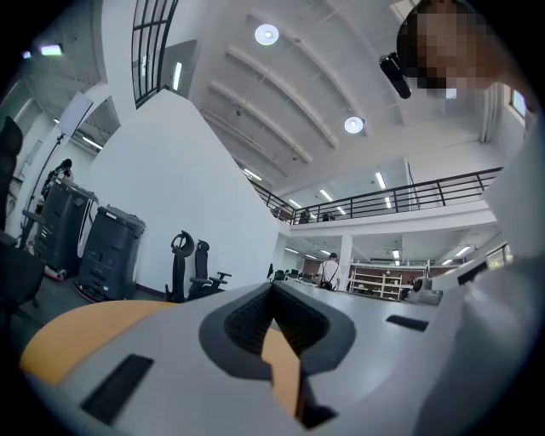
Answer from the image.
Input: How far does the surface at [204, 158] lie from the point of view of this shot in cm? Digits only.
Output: 221
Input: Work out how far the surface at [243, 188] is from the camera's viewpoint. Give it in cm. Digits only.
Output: 273
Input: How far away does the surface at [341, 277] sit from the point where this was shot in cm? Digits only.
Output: 314
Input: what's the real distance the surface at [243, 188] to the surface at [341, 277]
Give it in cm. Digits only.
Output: 346
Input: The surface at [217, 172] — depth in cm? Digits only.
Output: 236
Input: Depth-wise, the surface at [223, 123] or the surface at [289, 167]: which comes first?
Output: surface at [223, 123]
